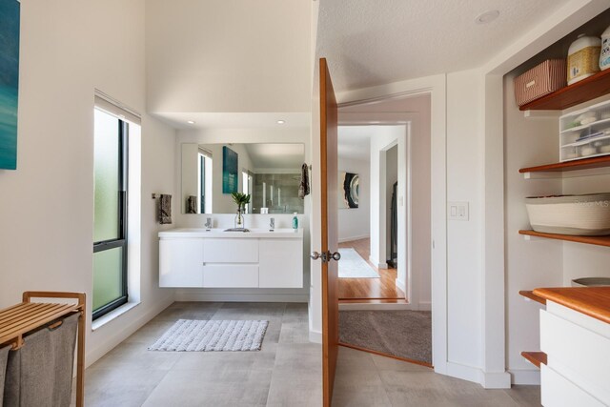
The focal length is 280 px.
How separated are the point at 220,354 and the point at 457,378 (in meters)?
1.71

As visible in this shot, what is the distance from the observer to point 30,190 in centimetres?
160

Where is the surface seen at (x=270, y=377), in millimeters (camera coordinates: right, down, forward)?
(-235, 1178, 1921)

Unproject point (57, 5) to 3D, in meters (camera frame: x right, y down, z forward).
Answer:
(-1.55, -1.25, 1.79)

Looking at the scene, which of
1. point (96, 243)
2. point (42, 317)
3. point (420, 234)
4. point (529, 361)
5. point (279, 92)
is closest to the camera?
point (42, 317)

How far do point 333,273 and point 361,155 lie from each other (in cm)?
599

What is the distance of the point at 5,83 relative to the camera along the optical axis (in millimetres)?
1401

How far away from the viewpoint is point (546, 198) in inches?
60.8

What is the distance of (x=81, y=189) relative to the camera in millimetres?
1967

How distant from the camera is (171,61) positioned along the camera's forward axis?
2.79 metres

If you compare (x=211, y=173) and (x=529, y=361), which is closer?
(x=529, y=361)

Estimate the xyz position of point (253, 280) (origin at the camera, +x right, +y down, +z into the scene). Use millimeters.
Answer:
(-536, 797, 2936)

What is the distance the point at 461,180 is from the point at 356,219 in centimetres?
653

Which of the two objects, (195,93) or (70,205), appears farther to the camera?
(195,93)

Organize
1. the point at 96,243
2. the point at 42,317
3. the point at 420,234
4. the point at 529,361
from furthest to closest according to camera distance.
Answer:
the point at 420,234 > the point at 96,243 > the point at 529,361 > the point at 42,317

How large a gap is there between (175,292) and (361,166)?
6294 mm

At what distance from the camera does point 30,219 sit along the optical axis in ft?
5.24

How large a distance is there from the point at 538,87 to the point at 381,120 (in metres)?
1.57

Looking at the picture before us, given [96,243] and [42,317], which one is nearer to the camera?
[42,317]

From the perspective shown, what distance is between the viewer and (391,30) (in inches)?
59.2

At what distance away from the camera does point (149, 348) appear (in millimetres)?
2301

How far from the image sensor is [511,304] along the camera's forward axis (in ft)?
5.96

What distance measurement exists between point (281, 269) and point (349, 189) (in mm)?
5475
